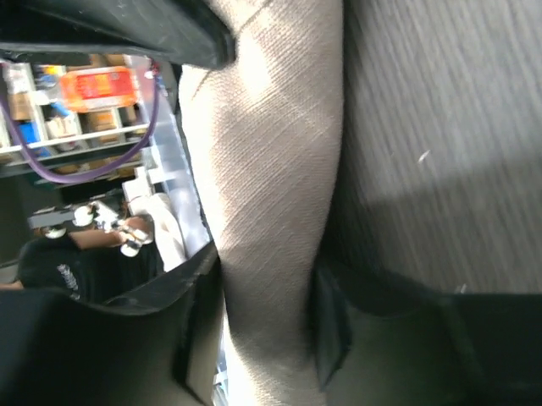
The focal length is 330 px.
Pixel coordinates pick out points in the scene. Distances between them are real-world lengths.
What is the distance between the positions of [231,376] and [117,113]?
3391mm

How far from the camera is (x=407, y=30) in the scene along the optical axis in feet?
0.248

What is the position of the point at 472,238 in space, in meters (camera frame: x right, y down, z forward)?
(0.045, 0.008, 0.074)

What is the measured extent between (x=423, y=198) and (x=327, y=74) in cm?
4.2

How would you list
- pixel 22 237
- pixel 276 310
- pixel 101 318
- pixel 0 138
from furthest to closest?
pixel 22 237
pixel 0 138
pixel 276 310
pixel 101 318

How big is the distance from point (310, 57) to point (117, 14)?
54mm

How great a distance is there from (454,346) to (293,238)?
0.073m

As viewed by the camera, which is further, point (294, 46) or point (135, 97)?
point (135, 97)

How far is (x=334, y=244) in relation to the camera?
0.435 ft

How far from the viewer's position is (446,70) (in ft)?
0.228

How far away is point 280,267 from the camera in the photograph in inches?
4.21

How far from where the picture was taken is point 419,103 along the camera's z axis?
0.078 meters

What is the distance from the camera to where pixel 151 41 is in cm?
9.4

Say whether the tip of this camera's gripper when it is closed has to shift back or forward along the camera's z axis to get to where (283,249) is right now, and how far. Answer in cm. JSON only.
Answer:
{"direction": "back", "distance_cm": 4.4}

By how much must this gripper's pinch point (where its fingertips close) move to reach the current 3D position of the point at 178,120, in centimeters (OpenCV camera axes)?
(-10.2, -11.0, 22.0)

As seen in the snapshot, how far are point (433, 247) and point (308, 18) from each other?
67 mm

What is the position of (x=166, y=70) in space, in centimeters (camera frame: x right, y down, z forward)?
(-10.8, -13.5, 33.7)

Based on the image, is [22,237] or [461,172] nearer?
[461,172]

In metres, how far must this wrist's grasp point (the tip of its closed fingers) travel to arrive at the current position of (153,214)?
0.631

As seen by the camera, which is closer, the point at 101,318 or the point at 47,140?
the point at 101,318

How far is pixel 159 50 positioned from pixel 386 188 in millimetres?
77

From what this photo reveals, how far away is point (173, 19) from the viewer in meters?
0.084

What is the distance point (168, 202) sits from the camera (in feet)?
2.355

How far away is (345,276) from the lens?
0.310ft

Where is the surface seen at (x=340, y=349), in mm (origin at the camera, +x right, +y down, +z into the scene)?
(14, 31, 70)

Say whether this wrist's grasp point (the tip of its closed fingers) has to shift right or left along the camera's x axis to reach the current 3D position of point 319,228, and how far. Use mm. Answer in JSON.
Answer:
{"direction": "right", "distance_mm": 19}

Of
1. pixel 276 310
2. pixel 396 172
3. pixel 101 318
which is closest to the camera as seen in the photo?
pixel 101 318
